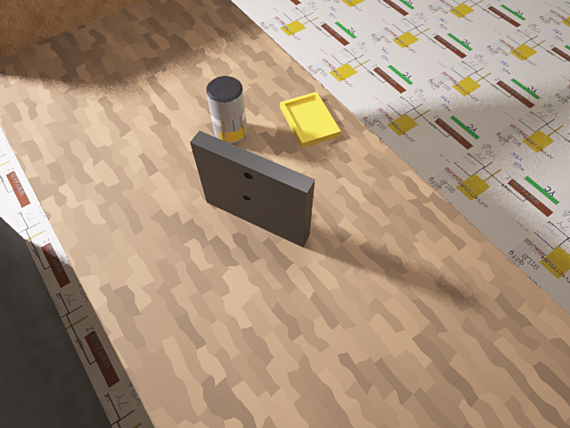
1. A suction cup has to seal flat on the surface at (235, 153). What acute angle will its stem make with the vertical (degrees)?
~0 degrees
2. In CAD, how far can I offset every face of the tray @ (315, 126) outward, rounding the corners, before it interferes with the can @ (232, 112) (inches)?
~3.3 inches
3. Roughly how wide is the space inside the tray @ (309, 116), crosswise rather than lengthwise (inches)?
~2.7 inches
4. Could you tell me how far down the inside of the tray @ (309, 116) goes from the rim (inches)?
~0.4 inches
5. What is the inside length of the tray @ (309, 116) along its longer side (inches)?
~4.1 inches
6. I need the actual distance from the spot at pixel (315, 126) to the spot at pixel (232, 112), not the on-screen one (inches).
~7.2 inches
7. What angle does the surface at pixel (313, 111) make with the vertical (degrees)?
~90 degrees
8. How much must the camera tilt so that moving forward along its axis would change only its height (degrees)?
~31 degrees
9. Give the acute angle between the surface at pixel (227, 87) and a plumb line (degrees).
~90 degrees
